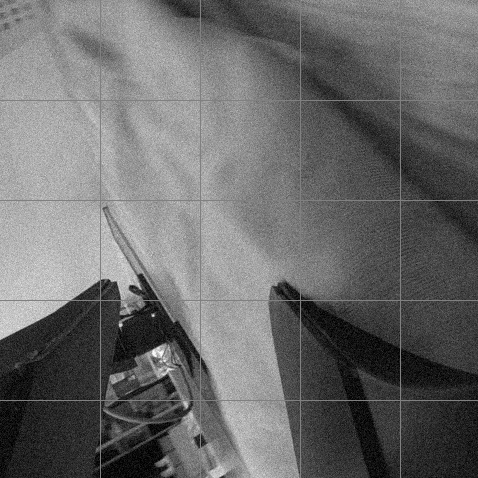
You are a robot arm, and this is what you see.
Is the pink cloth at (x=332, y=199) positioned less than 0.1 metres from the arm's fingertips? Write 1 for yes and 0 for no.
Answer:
1
